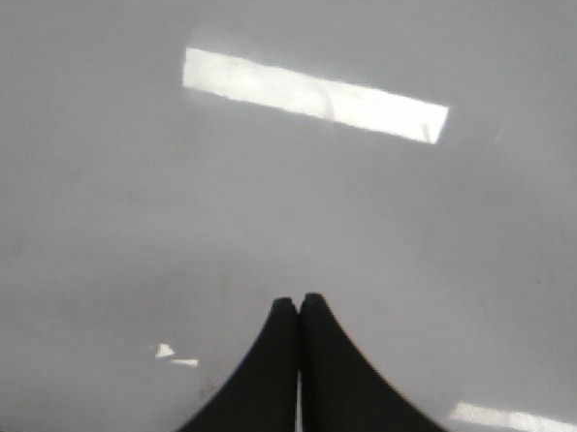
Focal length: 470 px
Question: How much extra distance from the camera does point (178, 16) have compared with point (159, 385)? Don't use digits.
Answer: Thirty-one millimetres

Question: How far away from the viewer does point (423, 182) sit? Don't use digits.
Answer: Two hundred four millimetres

Question: the depth at point (348, 107)? Don't use digits.
Answer: Two hundred seven millimetres

Question: What distance separates point (178, 16) from point (44, 52)? Don't use digits.
Answer: Fifty-seven millimetres

Question: How far off is point (44, 52) from whoever took this picture? Don't use digits.
Answer: One hundred ninety-eight millimetres

